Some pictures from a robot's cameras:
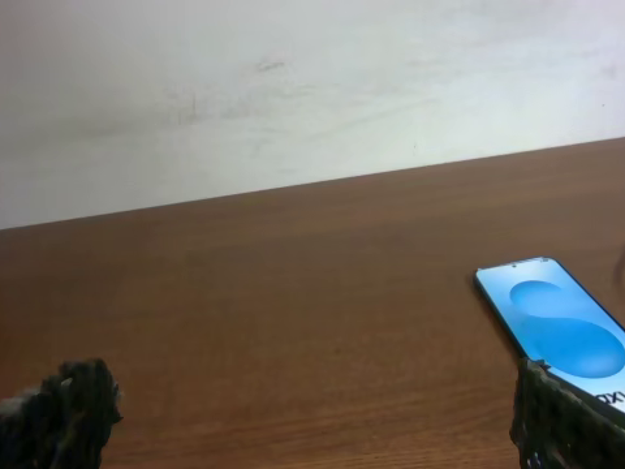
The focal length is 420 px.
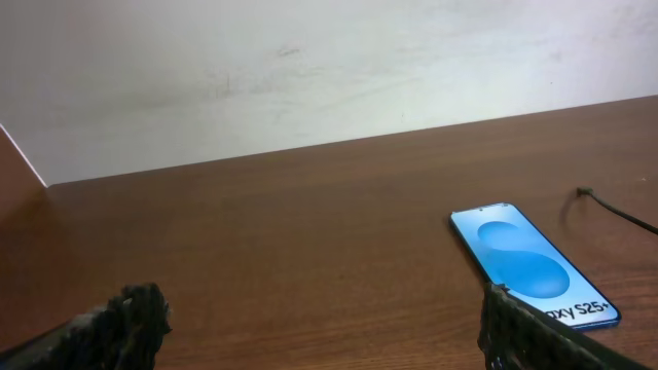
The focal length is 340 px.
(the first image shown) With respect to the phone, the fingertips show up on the left side of the frame.
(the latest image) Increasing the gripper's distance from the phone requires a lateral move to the left.
